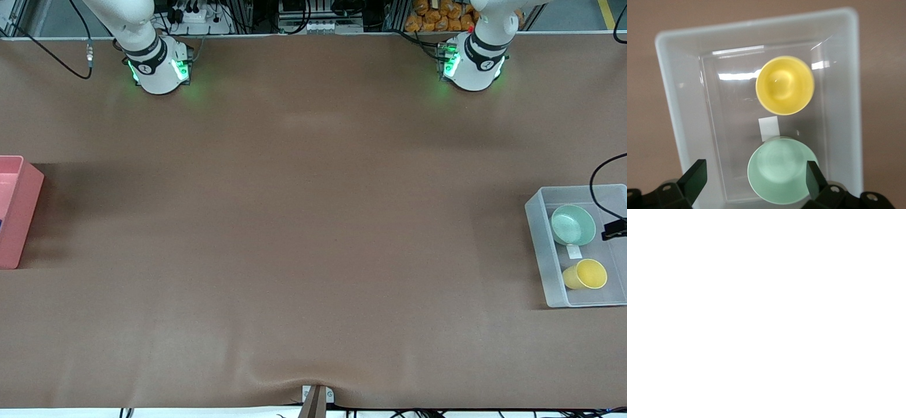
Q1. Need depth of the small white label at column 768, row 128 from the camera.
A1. 0.321 m

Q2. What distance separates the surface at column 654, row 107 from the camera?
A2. 0.315 m

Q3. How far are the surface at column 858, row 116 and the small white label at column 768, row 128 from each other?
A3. 0.158 m

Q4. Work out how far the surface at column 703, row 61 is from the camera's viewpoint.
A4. 0.304 m

